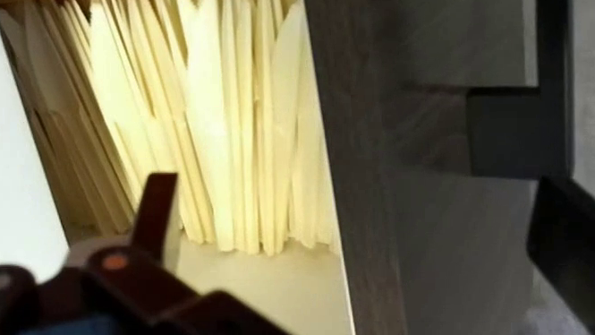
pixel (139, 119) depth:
35 centimetres
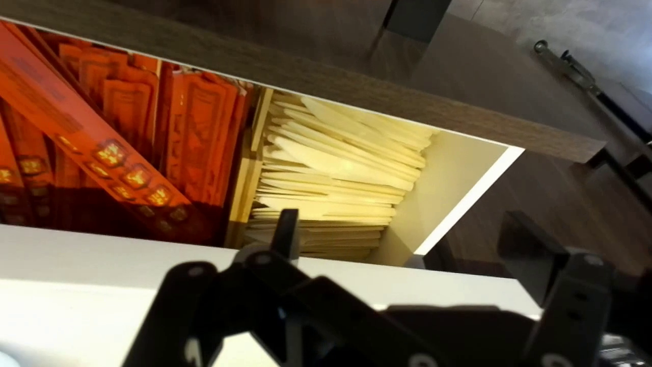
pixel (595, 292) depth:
9 centimetres
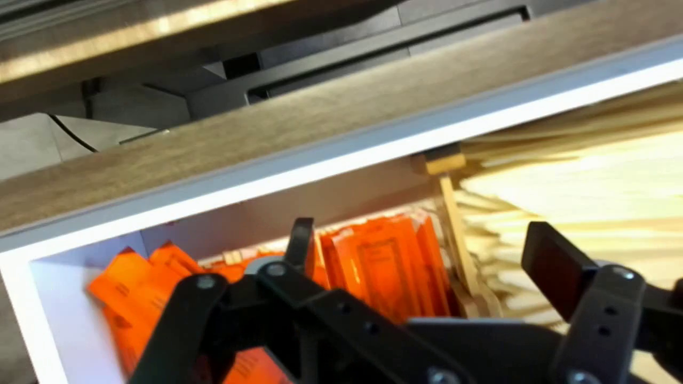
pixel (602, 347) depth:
8 centimetres
